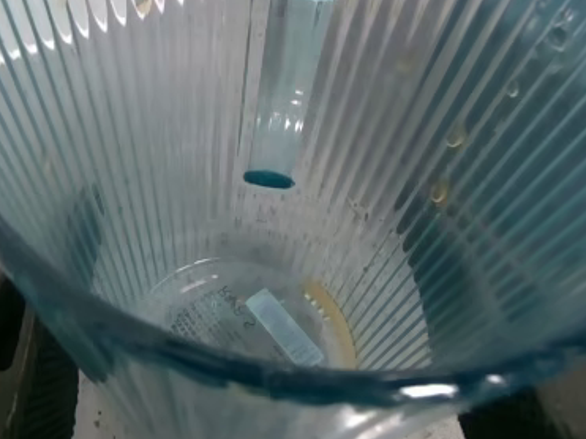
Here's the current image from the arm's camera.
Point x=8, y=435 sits 0.062 m from the camera.
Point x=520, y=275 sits 0.100 m from the camera.
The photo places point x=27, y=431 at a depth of 0.067 m.
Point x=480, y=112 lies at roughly 0.115 m from the camera.
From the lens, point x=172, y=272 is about 0.153 m away.
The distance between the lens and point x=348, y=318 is 0.152 m.
